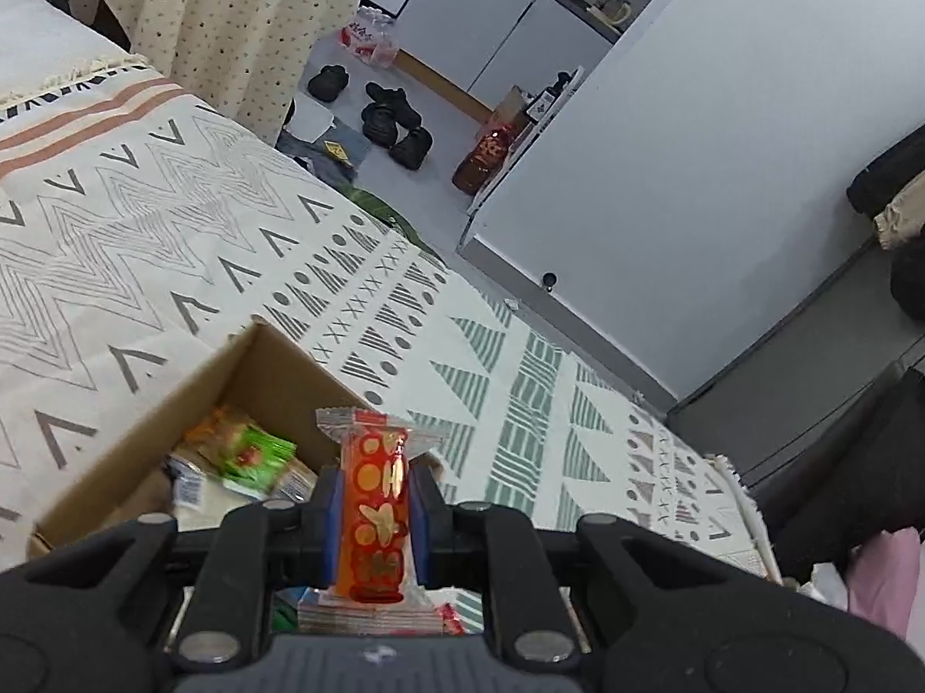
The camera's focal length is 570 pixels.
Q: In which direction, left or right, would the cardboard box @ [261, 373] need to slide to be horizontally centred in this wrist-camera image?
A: right
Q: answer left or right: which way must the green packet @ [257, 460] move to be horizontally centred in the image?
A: right
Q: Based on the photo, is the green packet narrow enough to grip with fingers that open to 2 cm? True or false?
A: False
